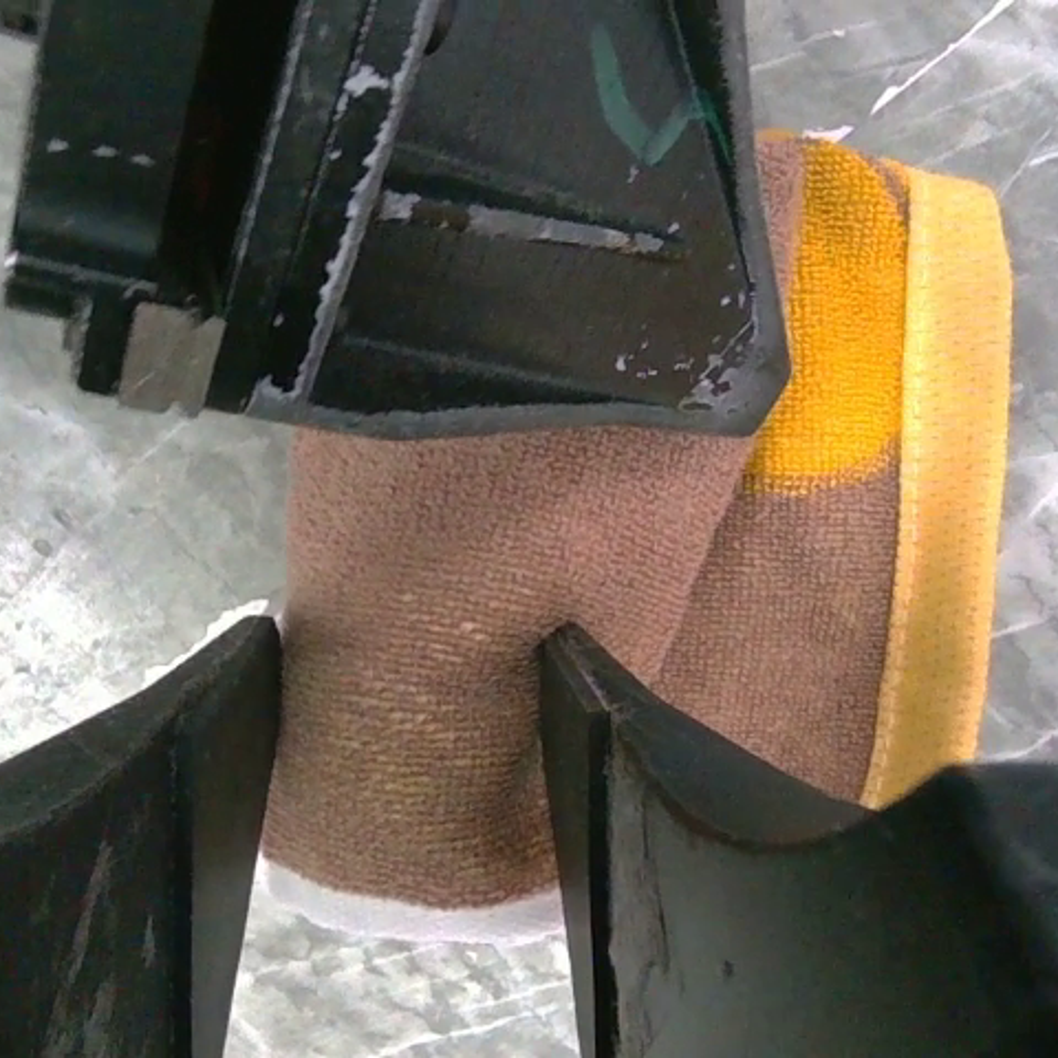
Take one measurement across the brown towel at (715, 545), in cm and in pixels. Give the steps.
Real size ≈ 11.7 cm
Edges: (290, 515), (993, 565)
Size in the image = √((993 − 290)² + (565 − 515)²) = 705 px
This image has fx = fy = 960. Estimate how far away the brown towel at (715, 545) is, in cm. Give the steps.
Distance = focal length × real size ÷ size in the image = 960 × 11.7 ÷ 705 = 15.9 cm
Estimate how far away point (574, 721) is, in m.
0.113
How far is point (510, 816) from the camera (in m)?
0.142
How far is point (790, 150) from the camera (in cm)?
15.2
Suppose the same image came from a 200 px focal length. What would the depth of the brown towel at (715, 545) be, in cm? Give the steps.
Distance = focal length × real size ÷ size in the image = 200 × 11.7 ÷ 705 = 3.3 cm
